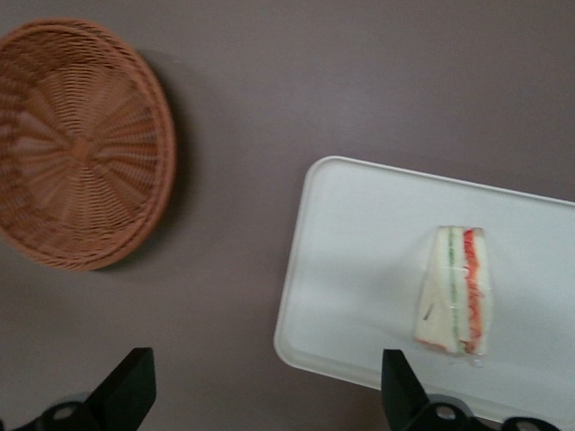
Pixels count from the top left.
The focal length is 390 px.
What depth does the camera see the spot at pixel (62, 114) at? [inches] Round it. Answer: 20 in.
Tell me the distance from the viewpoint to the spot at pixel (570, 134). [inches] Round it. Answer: 16 in.
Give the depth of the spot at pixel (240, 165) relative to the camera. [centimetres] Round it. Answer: 48 cm.
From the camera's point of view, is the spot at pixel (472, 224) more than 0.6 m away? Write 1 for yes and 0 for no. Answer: 0
